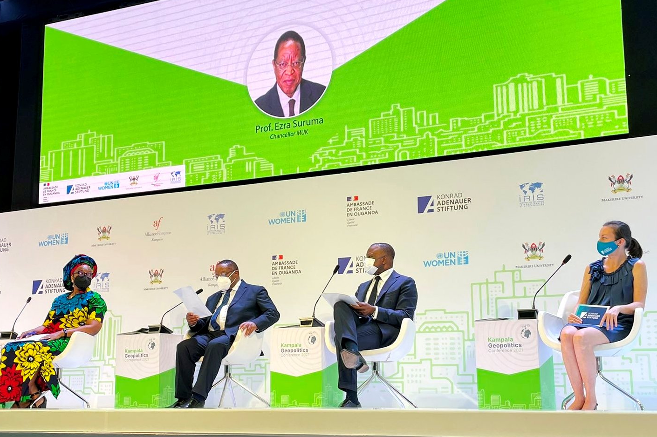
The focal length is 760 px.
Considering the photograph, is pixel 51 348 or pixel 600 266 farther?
pixel 51 348

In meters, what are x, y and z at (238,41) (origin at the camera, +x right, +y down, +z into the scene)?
(-0.69, -1.36, 5.81)

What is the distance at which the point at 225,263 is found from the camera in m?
5.08

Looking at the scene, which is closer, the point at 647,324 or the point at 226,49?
the point at 647,324

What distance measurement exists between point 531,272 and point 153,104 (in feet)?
10.7

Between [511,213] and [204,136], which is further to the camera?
[204,136]

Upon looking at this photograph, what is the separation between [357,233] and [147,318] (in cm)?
173

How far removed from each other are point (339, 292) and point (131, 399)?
1.54m

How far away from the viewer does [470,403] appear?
4.57 metres

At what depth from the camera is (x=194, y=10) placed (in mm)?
6023

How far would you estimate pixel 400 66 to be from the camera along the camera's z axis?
522 cm

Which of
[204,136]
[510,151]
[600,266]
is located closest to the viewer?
[600,266]

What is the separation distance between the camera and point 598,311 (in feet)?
12.7

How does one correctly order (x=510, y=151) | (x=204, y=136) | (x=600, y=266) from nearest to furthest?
(x=600, y=266), (x=510, y=151), (x=204, y=136)

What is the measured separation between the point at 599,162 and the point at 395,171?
4.15 ft

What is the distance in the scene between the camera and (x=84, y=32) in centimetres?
643

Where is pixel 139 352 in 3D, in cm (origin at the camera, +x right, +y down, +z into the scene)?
(-124, 87, 495)

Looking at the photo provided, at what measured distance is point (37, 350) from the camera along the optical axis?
489 centimetres

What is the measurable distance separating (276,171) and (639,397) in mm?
2803

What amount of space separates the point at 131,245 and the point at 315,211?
1.54 meters

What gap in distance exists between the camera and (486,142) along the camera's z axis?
490 centimetres

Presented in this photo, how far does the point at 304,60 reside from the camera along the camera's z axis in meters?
5.59

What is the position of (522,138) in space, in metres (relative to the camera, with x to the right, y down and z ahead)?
(1.23, -0.51, 4.81)
